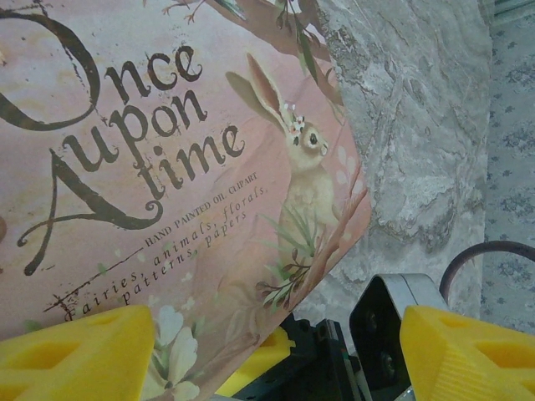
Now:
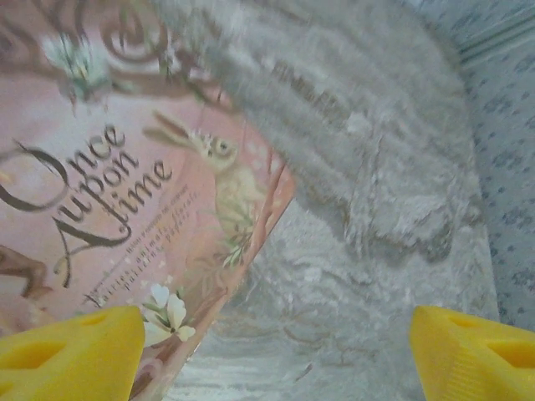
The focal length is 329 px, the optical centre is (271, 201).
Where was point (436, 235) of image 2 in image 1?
[439, 222]
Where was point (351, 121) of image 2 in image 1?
[369, 73]
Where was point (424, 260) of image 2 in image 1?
[423, 251]
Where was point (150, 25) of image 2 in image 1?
out of view
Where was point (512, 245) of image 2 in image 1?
[506, 233]
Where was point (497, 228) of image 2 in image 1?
[494, 214]
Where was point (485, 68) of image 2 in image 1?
[519, 26]
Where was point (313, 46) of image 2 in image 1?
out of view
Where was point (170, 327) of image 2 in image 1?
moved
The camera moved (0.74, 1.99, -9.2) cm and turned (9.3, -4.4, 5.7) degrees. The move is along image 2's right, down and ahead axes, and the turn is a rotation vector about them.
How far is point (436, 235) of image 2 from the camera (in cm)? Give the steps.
Match in image 1: (439, 222)
Lens distortion: small
Corrected for the turn = (439, 222) rotated by (-9.3, 4.4, -5.7) degrees = (480, 259)
Disparity in x = 480 - 436 = 44 px
Pixels from centre = 480 - 271 = 209 px
Depth = (focal length * move right - pixels from centre * move ahead) / disparity = (329 * 0.74 - 209 * (-9.2)) / 44 = (243.46 - (-1922.8)) / 44 = 2166.26 / 44 = 49.2 cm
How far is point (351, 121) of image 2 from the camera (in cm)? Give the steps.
Match in image 1: (369, 73)
Lens distortion: small
Corrected for the turn = (369, 73) rotated by (-9.3, 4.4, -5.7) degrees = (381, 119)
Disparity in x = 381 - 351 = 30 px
Pixels from centre = 381 - 271 = 110 px
Depth = (focal length * move right - pixels from centre * move ahead) / disparity = (329 * 0.74 - 110 * (-9.2)) / 30 = (243.46 - (-1012)) / 30 = 1255.46 / 30 = 41.8 cm
